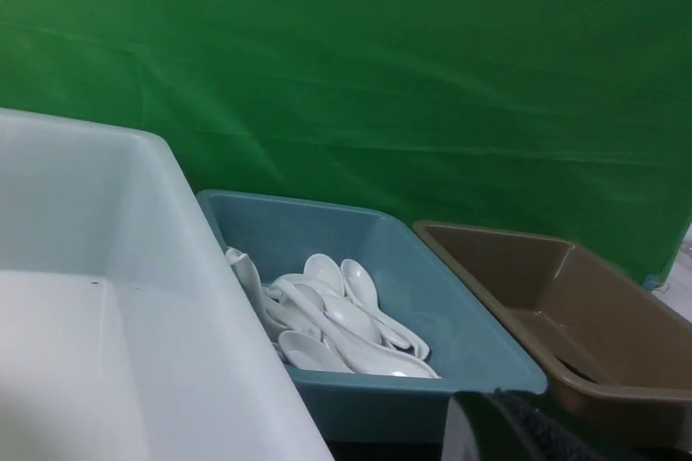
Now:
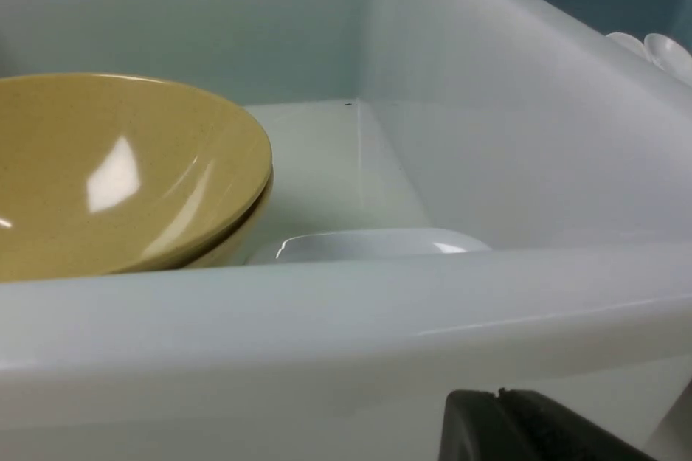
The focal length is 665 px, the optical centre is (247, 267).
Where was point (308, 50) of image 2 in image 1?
[60, 233]
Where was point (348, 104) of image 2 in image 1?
[95, 283]
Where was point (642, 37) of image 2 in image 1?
[339, 261]
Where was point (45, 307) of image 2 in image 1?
out of view
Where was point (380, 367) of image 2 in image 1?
out of view
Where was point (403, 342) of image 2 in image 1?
out of view
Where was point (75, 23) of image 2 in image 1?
out of view
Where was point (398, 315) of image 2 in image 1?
out of view
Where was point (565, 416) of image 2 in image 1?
on the gripper
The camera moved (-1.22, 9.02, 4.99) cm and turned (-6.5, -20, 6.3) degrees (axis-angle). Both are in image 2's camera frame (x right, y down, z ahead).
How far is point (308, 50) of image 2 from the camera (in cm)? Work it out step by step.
In image 1: (60, 233)
Lens distortion: small
With the camera's turn undone = (60, 233) rotated by (6.5, 20, -6.3) degrees = (289, 166)
Shift in y = 166 - 50 = 116 px
Pixels from centre = 166 - 267 = -101 px
Depth = (focal length · move down - pixels from centre · move ahead) / shift = (665 · 9.02 - (-101) · 4.99) / 116 = (5998.3 - (-503.99)) / 116 = 6502.29 / 116 = 56.1 cm
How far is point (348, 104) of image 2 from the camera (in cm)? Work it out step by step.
In image 1: (95, 283)
Lens distortion: small
With the camera's turn undone = (95, 283) rotated by (6.5, 20, -6.3) degrees = (328, 211)
Shift in y = 211 - 104 = 107 px
Pixels from centre = 211 - 267 = -56 px
Depth = (focal length · move down - pixels from centre · move ahead) / shift = (665 · 9.02 - (-56) · 4.99) / 107 = (5998.3 - (-279.44)) / 107 = 6277.74 / 107 = 58.7 cm
